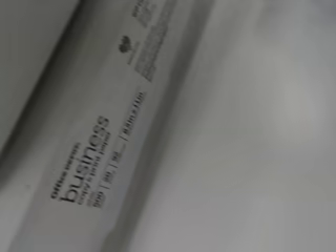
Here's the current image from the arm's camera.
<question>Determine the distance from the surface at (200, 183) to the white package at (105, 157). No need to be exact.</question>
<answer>about 5 cm</answer>
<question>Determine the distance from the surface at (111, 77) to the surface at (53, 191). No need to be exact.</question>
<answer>about 6 cm</answer>
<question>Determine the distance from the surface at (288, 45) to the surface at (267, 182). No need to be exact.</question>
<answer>about 7 cm</answer>
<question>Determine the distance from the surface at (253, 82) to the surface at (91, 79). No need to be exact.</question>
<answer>about 8 cm</answer>
